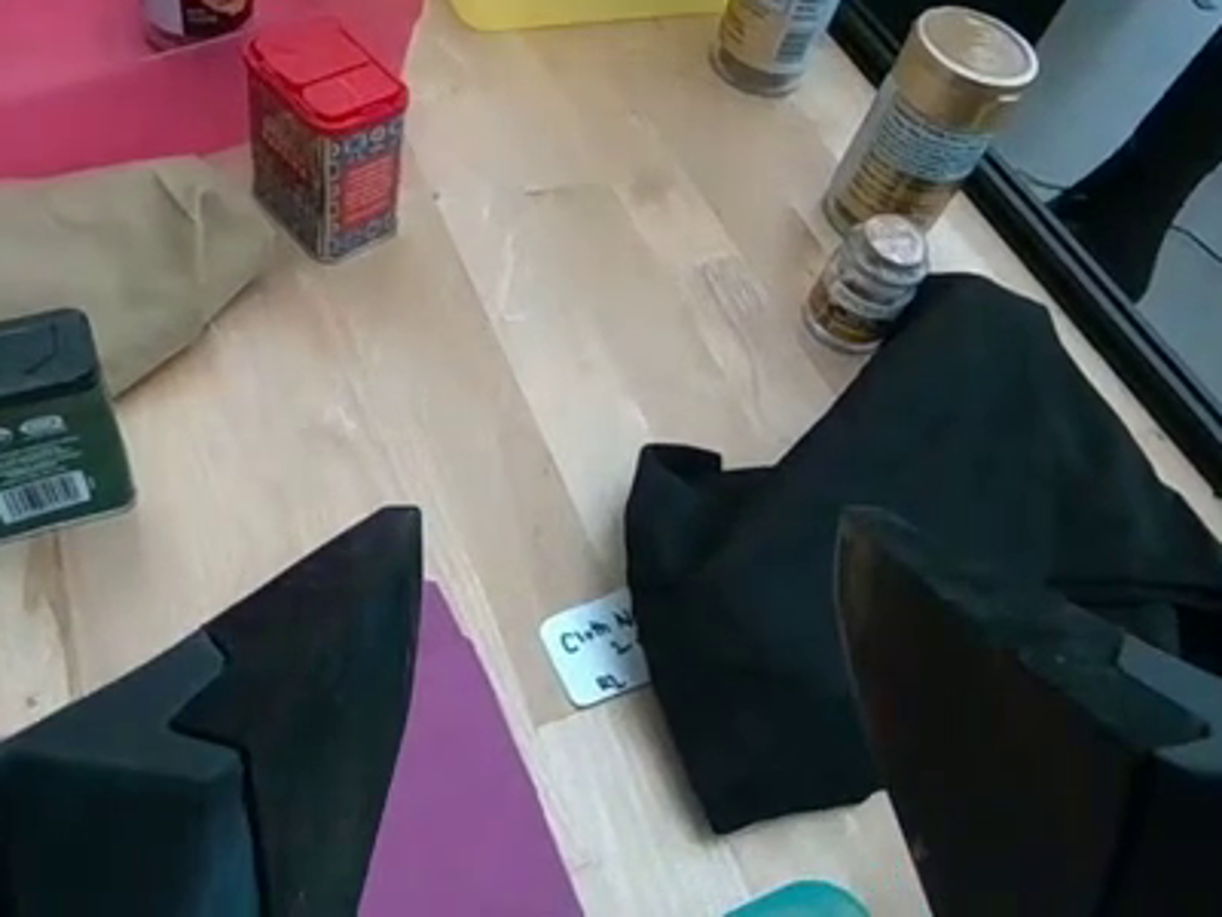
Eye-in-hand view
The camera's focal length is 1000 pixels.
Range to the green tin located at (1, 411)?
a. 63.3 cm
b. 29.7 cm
b.
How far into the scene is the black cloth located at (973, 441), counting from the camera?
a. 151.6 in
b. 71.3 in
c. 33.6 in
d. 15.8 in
d.
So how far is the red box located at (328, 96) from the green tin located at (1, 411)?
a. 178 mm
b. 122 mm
a.
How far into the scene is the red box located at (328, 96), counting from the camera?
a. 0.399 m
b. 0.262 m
a.
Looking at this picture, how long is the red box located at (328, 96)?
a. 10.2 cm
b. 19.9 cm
a.
